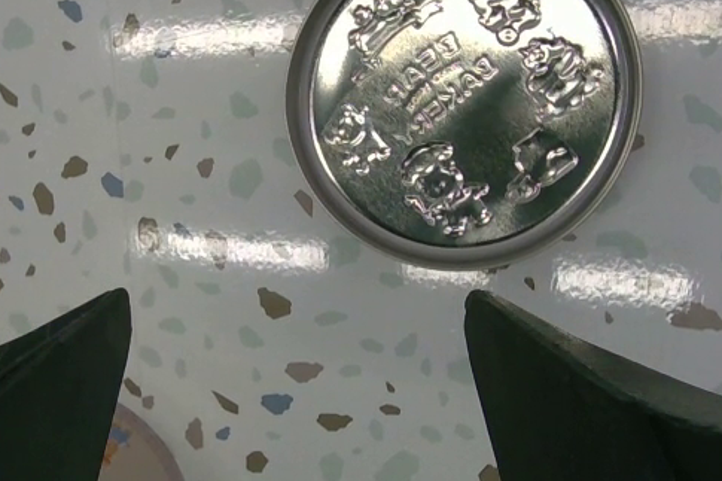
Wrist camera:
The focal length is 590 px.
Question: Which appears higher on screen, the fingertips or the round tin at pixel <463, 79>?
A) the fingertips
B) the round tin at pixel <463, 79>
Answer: B) the round tin at pixel <463, 79>

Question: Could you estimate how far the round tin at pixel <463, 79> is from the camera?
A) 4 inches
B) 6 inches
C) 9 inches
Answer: C) 9 inches

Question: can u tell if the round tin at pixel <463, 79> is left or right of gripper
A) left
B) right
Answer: B) right

